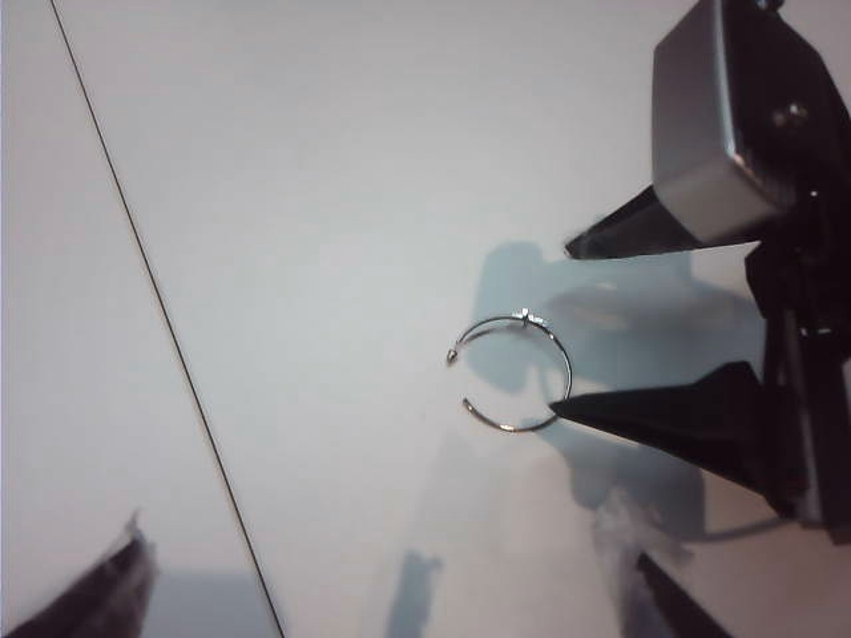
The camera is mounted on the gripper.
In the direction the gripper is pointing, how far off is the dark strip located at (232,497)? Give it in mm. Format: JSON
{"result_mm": 104}

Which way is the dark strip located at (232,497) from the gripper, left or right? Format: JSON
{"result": "left"}

